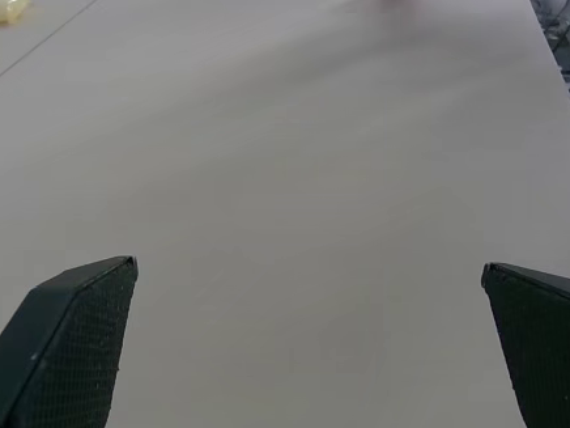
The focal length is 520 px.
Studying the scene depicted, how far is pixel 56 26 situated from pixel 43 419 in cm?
54.8

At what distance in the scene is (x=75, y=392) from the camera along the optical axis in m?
0.07

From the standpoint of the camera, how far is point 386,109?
0.31 meters

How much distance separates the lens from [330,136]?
0.29 meters

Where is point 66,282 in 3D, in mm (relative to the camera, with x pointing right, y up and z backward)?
(-34, -10, -78)

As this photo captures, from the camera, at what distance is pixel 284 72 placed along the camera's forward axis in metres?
0.37

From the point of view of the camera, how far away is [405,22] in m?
0.41

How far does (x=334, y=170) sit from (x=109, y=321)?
196 millimetres

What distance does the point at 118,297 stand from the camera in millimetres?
92

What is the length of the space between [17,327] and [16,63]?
18.99 inches

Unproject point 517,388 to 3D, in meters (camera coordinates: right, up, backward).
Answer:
(0.041, -0.030, -0.089)

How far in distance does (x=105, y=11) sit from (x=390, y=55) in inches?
13.65

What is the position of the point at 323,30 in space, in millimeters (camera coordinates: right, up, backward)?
(30, 146, -420)

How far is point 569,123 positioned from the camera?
276 mm

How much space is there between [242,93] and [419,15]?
0.543 feet

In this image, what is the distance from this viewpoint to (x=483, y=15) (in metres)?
0.40

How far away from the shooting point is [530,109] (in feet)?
0.96

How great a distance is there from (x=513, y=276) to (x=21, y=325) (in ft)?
0.26
